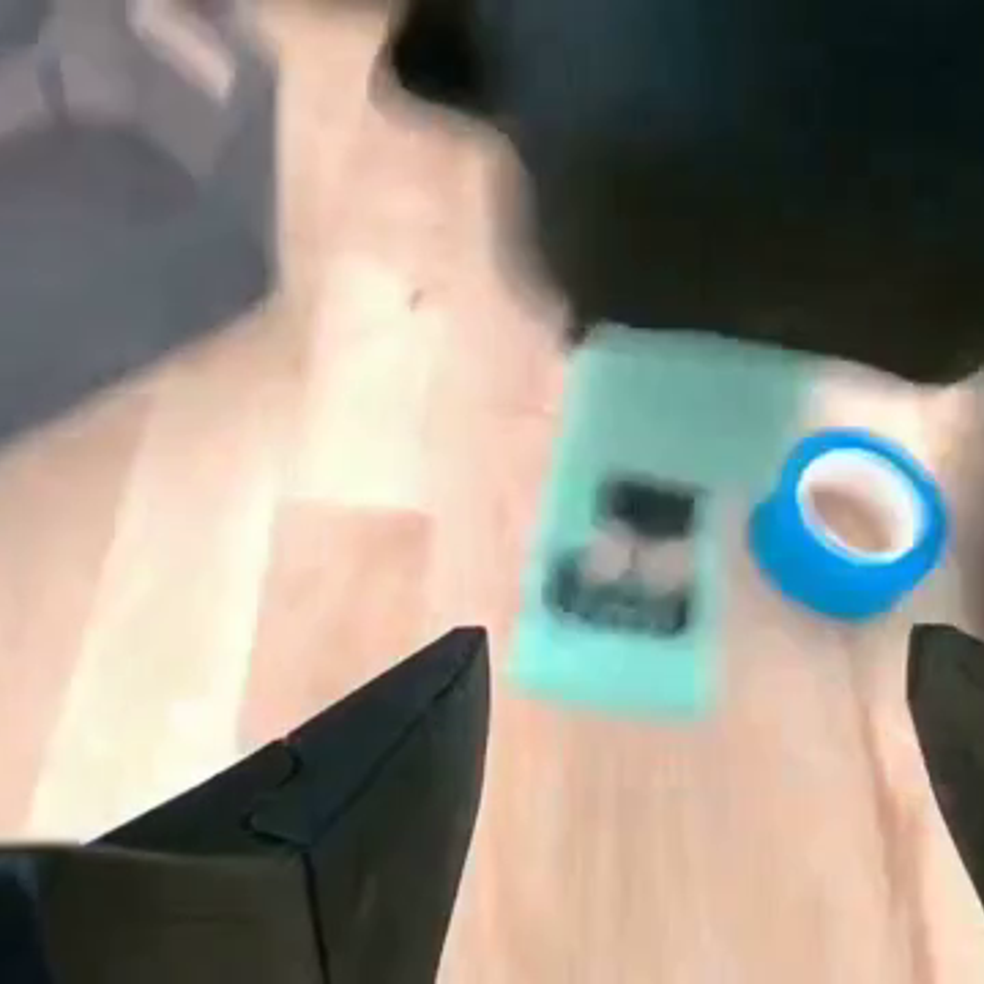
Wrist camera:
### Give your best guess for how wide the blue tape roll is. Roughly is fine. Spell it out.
six centimetres

